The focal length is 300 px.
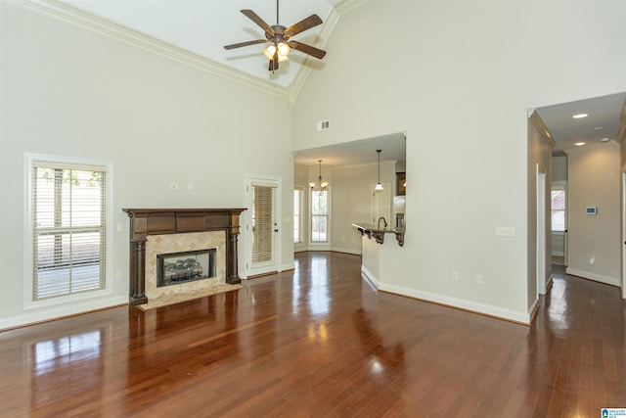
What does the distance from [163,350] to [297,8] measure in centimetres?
554

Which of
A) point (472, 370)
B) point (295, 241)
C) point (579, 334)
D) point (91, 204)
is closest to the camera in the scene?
point (472, 370)

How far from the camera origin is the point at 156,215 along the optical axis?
15.3 feet

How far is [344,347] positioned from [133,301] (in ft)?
10.9

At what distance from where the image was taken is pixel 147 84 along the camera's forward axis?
4746mm

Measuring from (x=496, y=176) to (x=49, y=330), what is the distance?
6012 mm

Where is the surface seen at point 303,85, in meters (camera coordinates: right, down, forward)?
(-0.20, -2.71, 6.55)

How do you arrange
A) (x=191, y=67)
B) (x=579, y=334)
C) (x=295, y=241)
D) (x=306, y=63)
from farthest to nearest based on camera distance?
(x=295, y=241) > (x=306, y=63) > (x=191, y=67) > (x=579, y=334)

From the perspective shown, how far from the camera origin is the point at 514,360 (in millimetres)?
2893

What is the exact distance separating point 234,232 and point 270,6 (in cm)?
395

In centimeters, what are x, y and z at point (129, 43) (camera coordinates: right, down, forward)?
(-279, -251, 453)

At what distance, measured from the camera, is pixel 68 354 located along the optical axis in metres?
3.01

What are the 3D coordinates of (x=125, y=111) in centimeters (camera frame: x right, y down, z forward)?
(-285, -149, 453)

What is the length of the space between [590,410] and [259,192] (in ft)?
18.3

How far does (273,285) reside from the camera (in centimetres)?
560

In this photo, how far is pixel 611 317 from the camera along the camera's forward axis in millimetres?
4035

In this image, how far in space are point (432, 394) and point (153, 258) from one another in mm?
4333

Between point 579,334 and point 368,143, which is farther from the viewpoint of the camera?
point 368,143

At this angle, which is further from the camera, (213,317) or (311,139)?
(311,139)

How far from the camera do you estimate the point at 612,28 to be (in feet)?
10.5

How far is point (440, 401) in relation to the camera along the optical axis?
7.50 feet

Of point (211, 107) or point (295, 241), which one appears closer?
point (211, 107)

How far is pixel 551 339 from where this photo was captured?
3385mm
